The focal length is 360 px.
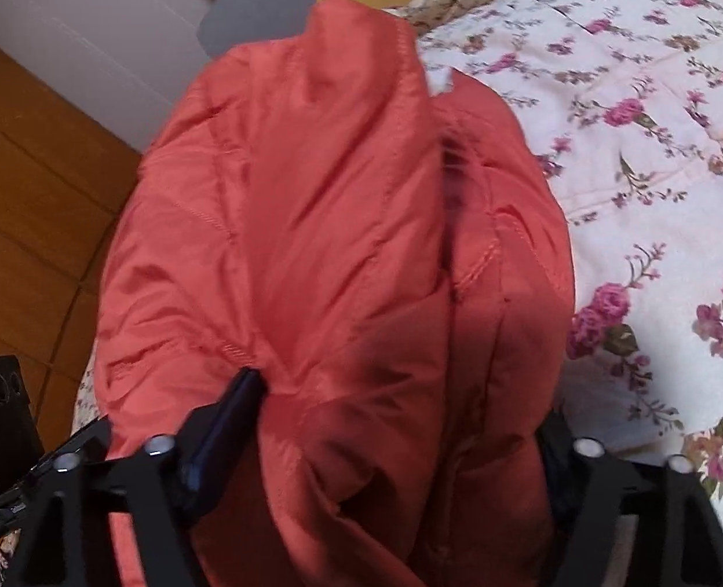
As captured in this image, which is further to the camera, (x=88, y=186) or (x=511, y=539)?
(x=88, y=186)

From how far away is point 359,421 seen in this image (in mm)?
75

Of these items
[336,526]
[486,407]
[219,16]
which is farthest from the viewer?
[219,16]

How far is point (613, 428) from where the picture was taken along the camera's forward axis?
0.298 ft

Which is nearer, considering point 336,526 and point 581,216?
point 336,526

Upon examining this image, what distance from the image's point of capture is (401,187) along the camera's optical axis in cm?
8.7

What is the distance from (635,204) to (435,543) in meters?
0.15

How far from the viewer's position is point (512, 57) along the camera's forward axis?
0.22 m

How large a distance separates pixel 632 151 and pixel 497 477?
0.16 meters

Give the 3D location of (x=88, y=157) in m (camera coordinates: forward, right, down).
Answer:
(1.310, -1.407, -0.677)

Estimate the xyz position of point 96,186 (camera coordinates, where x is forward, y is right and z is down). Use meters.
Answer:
(1.338, -1.325, -0.519)

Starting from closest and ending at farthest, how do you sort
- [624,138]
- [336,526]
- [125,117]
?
[336,526] → [624,138] → [125,117]

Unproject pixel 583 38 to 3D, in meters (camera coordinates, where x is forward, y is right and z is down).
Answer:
(0.172, 0.164, -0.189)

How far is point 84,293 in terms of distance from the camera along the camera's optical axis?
121.8 centimetres

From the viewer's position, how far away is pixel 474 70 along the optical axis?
0.25m

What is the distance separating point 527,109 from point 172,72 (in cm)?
162.4

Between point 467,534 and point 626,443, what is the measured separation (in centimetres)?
6.2

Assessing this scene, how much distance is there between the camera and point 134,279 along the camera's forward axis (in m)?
0.12

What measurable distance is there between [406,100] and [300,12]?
976 millimetres

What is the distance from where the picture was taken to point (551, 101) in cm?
17.3

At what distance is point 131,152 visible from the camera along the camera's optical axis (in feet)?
5.01

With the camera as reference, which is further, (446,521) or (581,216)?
(581,216)
